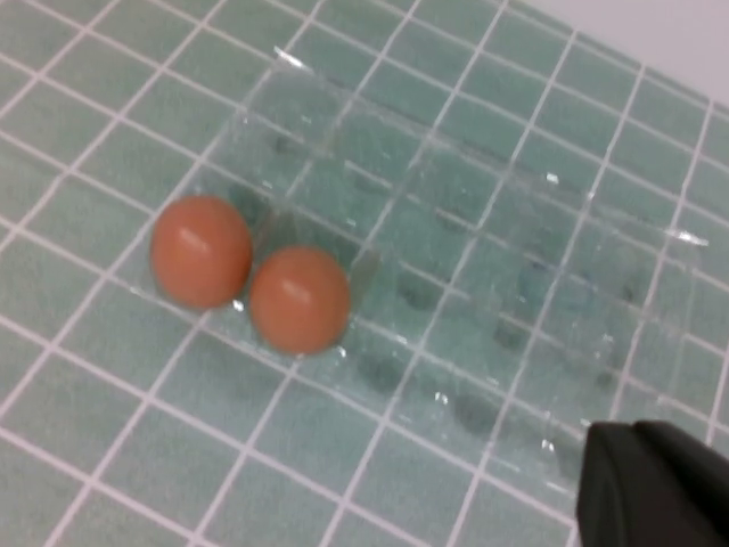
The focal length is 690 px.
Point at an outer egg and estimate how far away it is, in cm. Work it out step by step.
Location: (202, 252)
Edges: (201, 195), (201, 309)
Apparent size = 309 - 195 = 114 px
Physical size ≈ 4.9 cm
Depth = focal length * physical size / apparent size = 690 * 4.9 / 114 = 29.7 cm
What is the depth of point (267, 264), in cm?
28.8
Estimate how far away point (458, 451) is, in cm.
31.7
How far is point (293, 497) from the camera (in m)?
0.30
